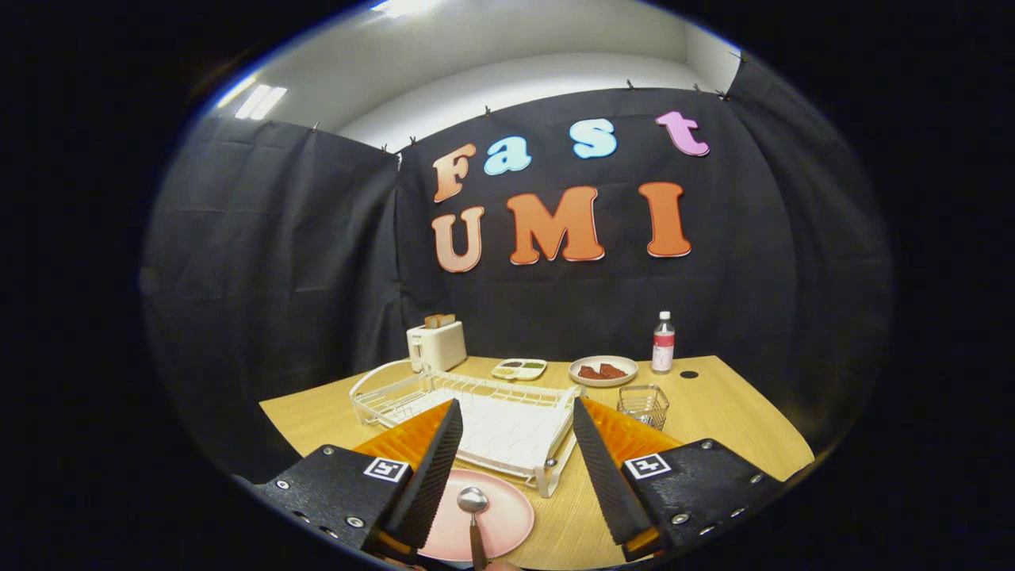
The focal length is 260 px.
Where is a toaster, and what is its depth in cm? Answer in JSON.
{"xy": [436, 345], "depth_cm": 72.2}
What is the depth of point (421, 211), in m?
1.209
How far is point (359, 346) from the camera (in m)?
1.016
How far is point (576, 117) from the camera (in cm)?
84.3
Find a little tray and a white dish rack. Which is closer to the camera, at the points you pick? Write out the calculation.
Little tray: at (518, 369), depth ~ 72.7 cm
White dish rack: at (484, 412), depth ~ 48.8 cm
Depths: 48.8 < 72.7
Closer to the camera: white dish rack
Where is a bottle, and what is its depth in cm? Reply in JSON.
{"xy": [663, 342], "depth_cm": 58.5}
